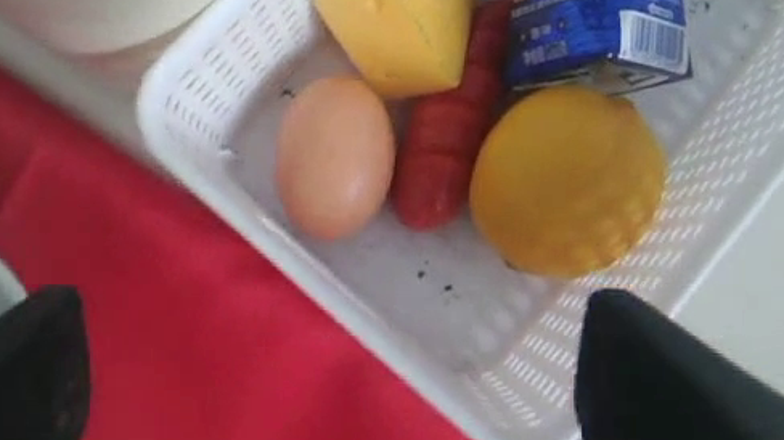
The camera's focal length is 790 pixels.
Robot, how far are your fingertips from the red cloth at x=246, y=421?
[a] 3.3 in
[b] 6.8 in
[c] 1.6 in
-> b
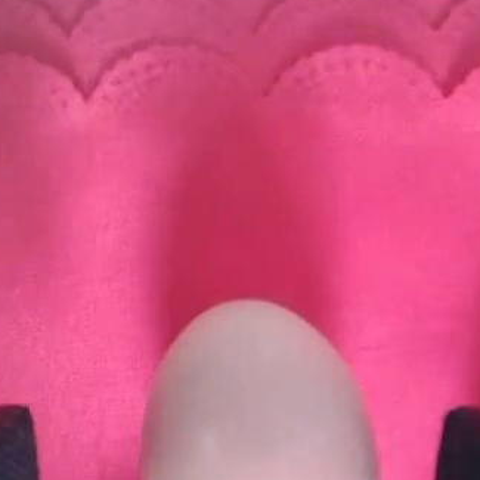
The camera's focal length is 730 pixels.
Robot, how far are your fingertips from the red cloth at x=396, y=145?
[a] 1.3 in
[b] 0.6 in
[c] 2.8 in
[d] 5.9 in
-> c
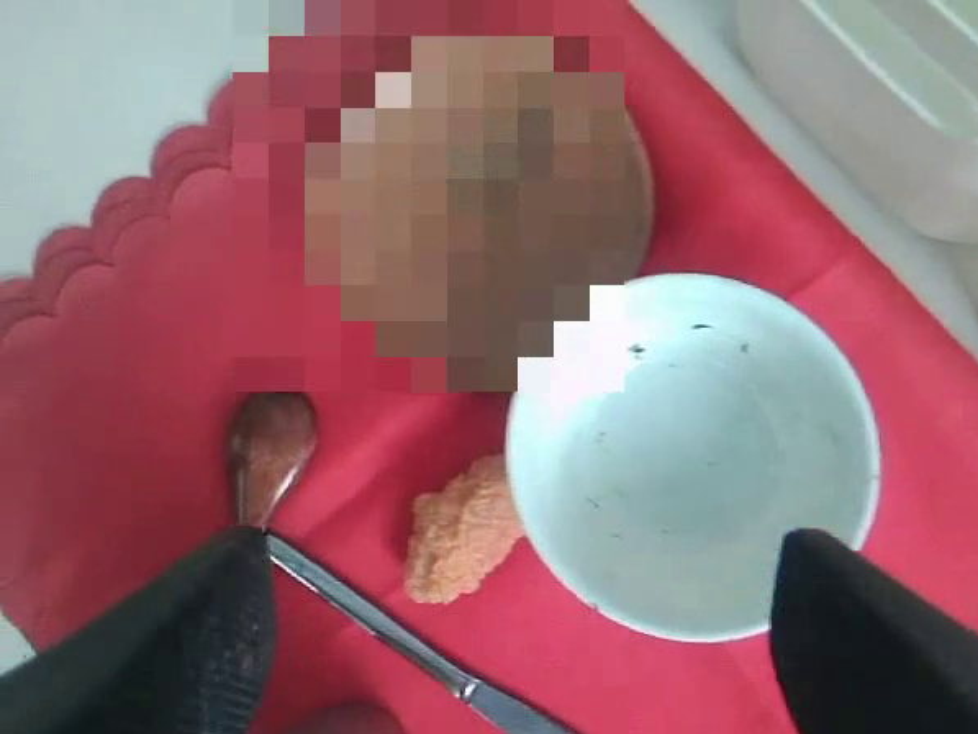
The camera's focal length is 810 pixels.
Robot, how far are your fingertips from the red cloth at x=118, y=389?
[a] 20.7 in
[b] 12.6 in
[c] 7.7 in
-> b
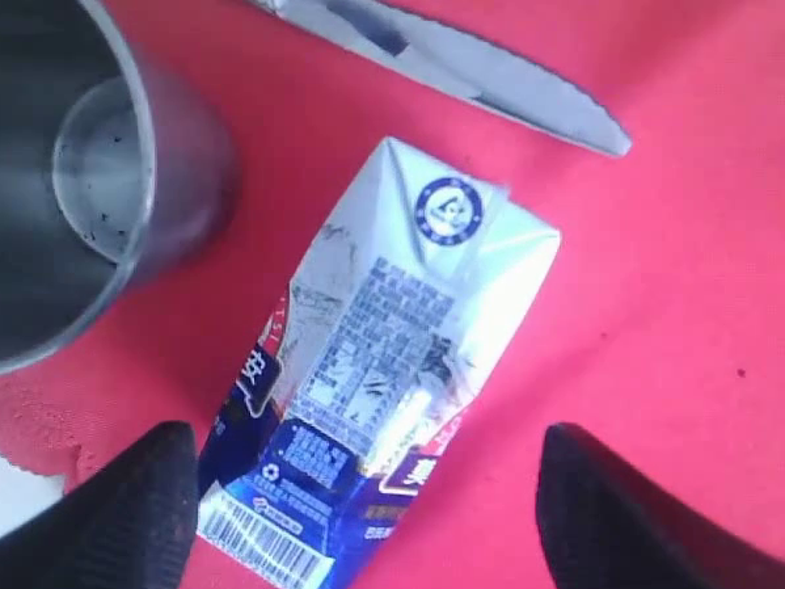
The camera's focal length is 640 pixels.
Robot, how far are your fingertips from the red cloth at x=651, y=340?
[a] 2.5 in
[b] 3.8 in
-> b
